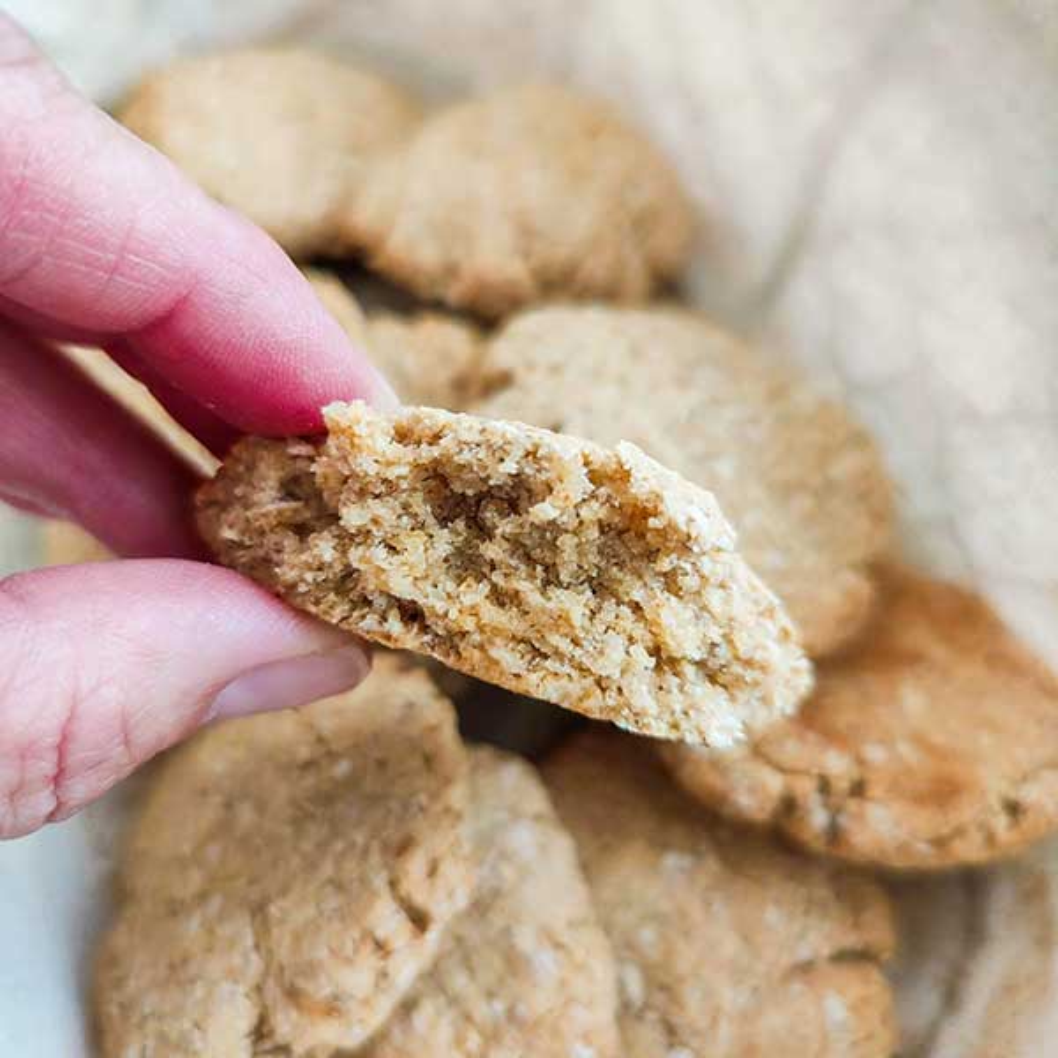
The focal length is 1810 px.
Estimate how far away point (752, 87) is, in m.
0.239
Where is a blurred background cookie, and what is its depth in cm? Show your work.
Position in the image: (715, 441)
Endpoints: (524, 314), (880, 554)
Span in the image = √((880 − 524)² + (554 − 314)²) = 429 px
Real span ≈ 5.1 cm
Distance from the camera = focal length × real span / span in the image = 1810 × 5.1 / 429 = 21.5 cm
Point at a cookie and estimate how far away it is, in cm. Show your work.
Position in the image: (517, 566)
Endpoints: (221, 471), (808, 667)
Span in the image = √((808 − 221)² + (667 − 471)²) = 619 px
Real span ≈ 5.4 cm
Distance from the camera = focal length × real span / span in the image = 1810 × 5.4 / 619 = 15.8 cm
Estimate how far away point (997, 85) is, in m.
0.213
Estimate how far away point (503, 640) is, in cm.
15.7
